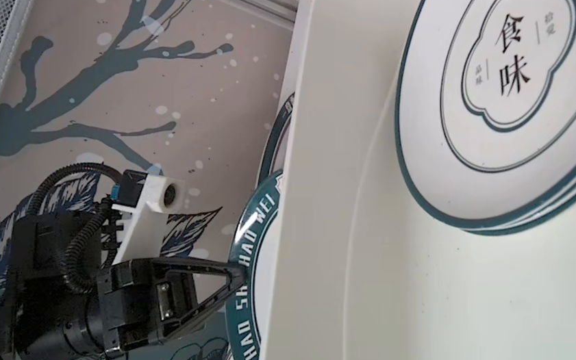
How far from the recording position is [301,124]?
284mm

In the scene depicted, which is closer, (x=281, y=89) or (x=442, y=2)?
(x=442, y=2)

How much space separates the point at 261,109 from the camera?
76.7cm

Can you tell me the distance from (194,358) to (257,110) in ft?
1.16

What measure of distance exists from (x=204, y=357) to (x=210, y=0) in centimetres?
50.1

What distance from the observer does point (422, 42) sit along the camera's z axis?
28.4 centimetres

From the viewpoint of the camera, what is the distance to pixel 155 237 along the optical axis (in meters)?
0.47

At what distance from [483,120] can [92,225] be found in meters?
0.37

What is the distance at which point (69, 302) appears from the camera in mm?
462

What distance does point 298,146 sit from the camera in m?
0.28

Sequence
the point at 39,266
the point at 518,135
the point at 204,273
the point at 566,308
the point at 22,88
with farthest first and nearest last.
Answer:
1. the point at 22,88
2. the point at 39,266
3. the point at 204,273
4. the point at 518,135
5. the point at 566,308

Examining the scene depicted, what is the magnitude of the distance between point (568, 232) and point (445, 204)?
6.3cm

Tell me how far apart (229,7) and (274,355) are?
2.060ft

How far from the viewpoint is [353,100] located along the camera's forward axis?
11.73 inches

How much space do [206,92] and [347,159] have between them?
499mm

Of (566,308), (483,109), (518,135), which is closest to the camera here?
(566,308)

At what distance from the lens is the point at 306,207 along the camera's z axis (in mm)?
267

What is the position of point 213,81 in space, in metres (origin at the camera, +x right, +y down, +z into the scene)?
(-0.105, -0.143, 0.749)

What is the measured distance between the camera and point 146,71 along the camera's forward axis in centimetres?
72.2

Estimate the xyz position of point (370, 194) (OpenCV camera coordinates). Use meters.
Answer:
(0.052, 0.008, 0.279)

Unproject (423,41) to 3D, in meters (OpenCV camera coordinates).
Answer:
(0.088, -0.084, 0.283)

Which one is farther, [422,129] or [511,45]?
[422,129]

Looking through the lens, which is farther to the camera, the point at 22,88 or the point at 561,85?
the point at 22,88
